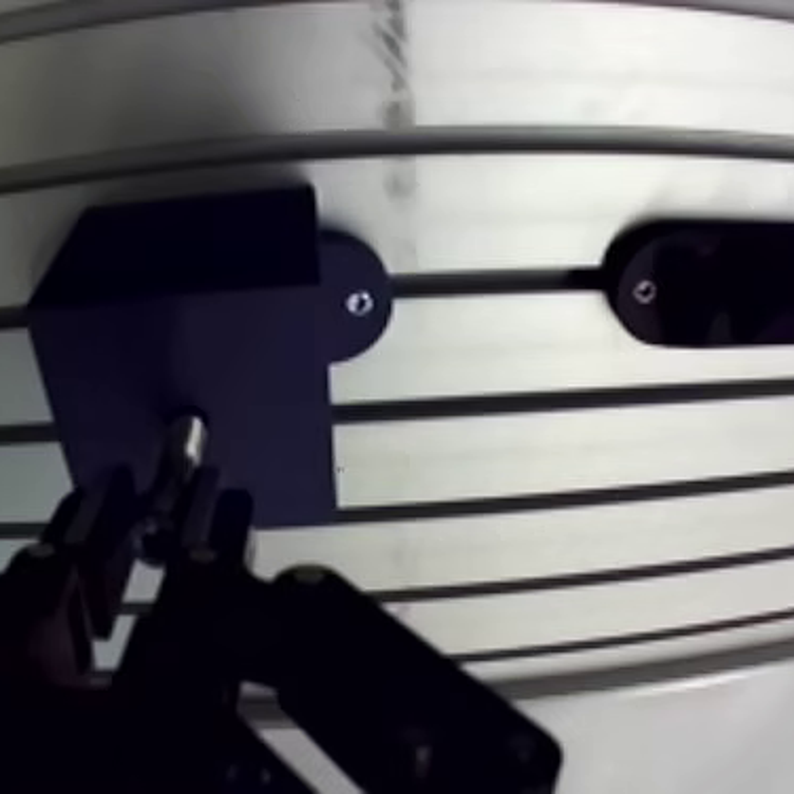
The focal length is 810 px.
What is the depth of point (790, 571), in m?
0.353
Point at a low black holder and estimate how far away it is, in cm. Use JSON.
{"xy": [203, 305], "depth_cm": 19.2}
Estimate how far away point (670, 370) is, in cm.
28.4
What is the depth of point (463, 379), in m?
0.286
